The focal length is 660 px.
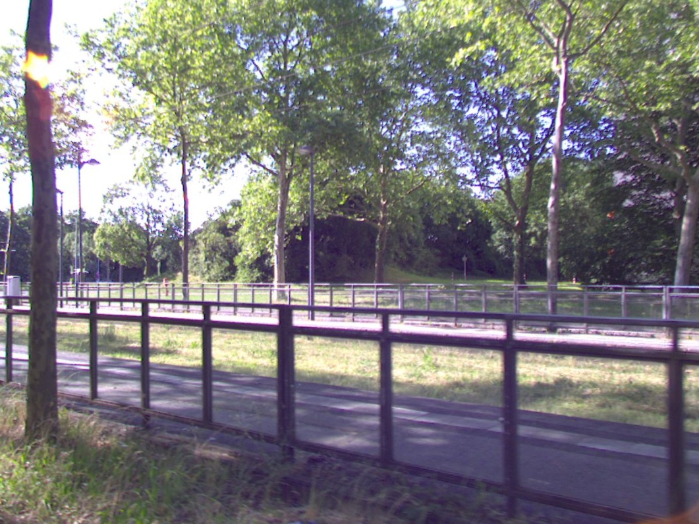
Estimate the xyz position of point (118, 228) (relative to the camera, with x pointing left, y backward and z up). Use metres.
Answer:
(22.95, -63.07, 3.26)

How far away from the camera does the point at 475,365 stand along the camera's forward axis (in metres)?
10.4

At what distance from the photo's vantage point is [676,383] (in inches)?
348

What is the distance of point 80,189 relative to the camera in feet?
83.1

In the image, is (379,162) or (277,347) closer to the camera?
(277,347)

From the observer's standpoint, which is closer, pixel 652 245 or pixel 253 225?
pixel 652 245

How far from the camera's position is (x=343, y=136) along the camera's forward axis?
1123 inches

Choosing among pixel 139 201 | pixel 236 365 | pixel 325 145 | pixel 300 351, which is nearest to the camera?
pixel 236 365

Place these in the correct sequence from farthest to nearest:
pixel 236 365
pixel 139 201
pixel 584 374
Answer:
1. pixel 139 201
2. pixel 236 365
3. pixel 584 374

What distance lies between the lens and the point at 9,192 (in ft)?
92.2

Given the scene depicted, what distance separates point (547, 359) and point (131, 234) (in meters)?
59.8

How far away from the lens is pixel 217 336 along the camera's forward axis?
15.6 meters

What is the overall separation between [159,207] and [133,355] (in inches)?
2175

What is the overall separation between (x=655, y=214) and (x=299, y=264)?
23.8 m

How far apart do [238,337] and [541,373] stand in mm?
7623

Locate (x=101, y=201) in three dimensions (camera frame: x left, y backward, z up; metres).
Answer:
(25.00, -64.12, 6.00)

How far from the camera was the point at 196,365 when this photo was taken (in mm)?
10357

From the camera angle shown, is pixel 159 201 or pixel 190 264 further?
pixel 159 201

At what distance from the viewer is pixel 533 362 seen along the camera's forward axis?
11086 mm

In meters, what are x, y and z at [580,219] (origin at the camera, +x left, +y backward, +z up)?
(-21.94, -65.95, 4.00)

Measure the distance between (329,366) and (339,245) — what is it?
129 feet

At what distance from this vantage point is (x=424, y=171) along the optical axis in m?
40.6

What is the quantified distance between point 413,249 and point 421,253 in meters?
0.80
